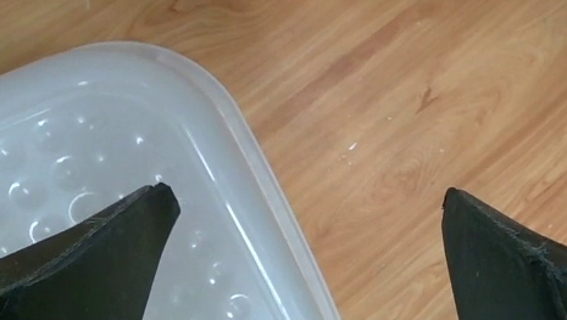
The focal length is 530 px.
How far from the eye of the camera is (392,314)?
431mm

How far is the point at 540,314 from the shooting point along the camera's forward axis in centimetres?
8.7

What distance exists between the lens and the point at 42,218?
0.23 metres

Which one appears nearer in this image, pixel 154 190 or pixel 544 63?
pixel 154 190

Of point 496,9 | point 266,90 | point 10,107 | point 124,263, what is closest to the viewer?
point 124,263

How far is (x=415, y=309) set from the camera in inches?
17.14

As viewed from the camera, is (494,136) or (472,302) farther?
(494,136)

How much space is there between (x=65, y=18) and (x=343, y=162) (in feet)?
0.74

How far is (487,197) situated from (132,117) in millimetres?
326

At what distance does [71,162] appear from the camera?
0.23 metres

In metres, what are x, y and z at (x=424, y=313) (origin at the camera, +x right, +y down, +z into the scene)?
(0.118, 0.127, 0.438)

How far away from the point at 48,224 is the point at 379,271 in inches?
10.80

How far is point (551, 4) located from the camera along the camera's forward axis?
0.45m

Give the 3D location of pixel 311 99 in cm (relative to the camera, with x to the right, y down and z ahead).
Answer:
(2.2, -4.7, 40.6)

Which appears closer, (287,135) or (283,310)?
(283,310)

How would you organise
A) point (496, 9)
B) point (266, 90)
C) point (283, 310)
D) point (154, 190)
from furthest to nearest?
point (496, 9) → point (266, 90) → point (283, 310) → point (154, 190)

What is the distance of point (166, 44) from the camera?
37.9 cm

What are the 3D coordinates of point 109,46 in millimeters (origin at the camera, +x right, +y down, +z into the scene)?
(-121, -79, 368)

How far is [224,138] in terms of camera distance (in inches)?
9.67

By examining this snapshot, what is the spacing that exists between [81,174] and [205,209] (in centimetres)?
5.5

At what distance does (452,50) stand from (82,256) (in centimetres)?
39.5

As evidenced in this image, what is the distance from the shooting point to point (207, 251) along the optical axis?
0.801 ft

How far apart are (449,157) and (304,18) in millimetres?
166
